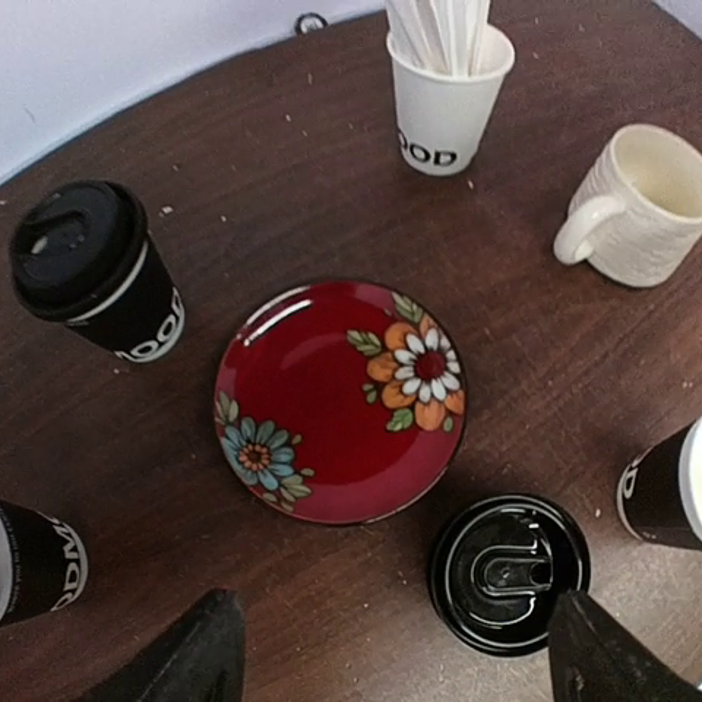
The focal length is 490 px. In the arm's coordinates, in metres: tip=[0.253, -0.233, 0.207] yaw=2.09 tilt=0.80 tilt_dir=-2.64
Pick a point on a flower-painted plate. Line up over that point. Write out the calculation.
Flower-painted plate: pixel (340, 388)
Going straight down, the gripper lands at: (388, 575)
Gap right in the picture ≈ -0.032 m
Gap up in the picture ≈ 0.116 m
Picture right, in the arm's axes = (cos(yaw), sin(yaw)) = (cos(2.09), sin(2.09)) = (-0.496, 0.868)
Picture up, in the arm's axes = (-sin(yaw), cos(yaw)) = (-0.868, -0.496)
Move = gap right · picture right + gap up · picture up = -0.032 · (-0.496, 0.868) + 0.116 · (-0.868, -0.496) = (-0.085, -0.085) m
New position = tip + move = (0.253, -0.233) + (-0.085, -0.085) = (0.168, -0.318) m
Distance to move = √((-0.085)² + (-0.085)²) = 0.120 m
Already lined up (within 0.02 m)? 0.120 ≥ 0.02, so no
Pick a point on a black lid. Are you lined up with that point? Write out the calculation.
Black lid: pixel (69, 244)
Going straight down, the gripper lands at: (388, 575)
Gap right in the picture ≈ -0.173 m
Gap up in the picture ≈ 0.152 m
Picture right, in the arm's axes = (cos(yaw), sin(yaw)) = (cos(2.09), sin(2.09)) = (-0.496, 0.868)
Picture up, in the arm's axes = (-sin(yaw), cos(yaw)) = (-0.868, -0.496)
Move = gap right · picture right + gap up · picture up = -0.173 · (-0.496, 0.868) + 0.152 · (-0.868, -0.496) = (-0.046, -0.226) m
New position = tip + move = (0.253, -0.233) + (-0.046, -0.226) = (0.207, -0.459) m
Distance to move = √((-0.046)² + (-0.226)²) = 0.231 m
Lined up (within 0.02 m)? 0.231 ≥ 0.02, so no
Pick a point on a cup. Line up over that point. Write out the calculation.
Cup: pixel (645, 164)
Going straight down, the gripper lands at: (388, 575)
Gap right in the picture ≈ 0.194 m
Gap up in the picture ≈ 0.281 m
Picture right, in the arm's axes = (cos(yaw), sin(yaw)) = (cos(2.09), sin(2.09)) = (-0.496, 0.868)
Picture up, in the arm's axes = (-sin(yaw), cos(yaw)) = (-0.868, -0.496)
Move = gap right · picture right + gap up · picture up = 0.194 · (-0.496, 0.868) + 0.281 · (-0.868, -0.496) = (-0.340, 0.029) m
New position = tip + move = (0.253, -0.233) + (-0.340, 0.029) = (-0.087, -0.204) m
Distance to move = √((-0.340)² + 0.029²) = 0.341 m
Already lined up (within 0.02 m)? 0.341 ≥ 0.02, so no
